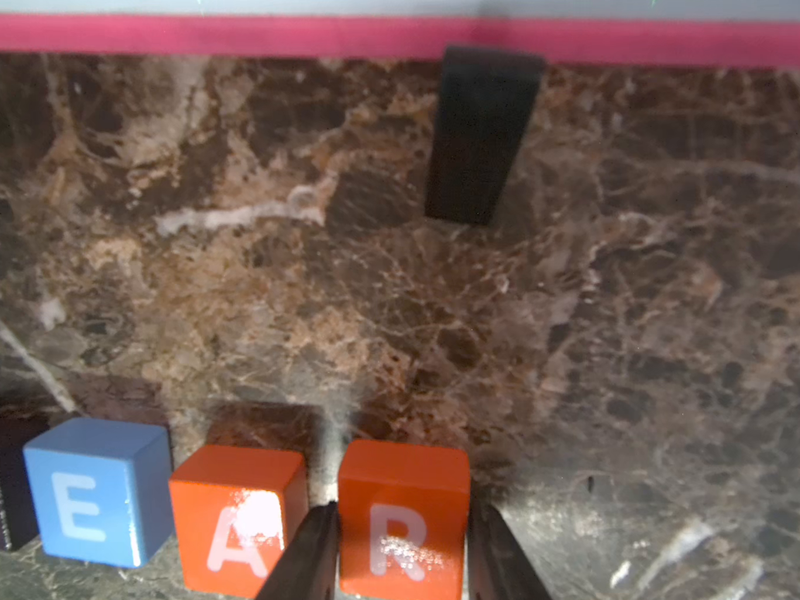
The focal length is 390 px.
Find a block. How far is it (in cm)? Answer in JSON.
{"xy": [402, 484], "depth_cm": 8.7}
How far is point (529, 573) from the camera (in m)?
0.070
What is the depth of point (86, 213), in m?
0.098
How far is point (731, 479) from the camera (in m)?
0.092
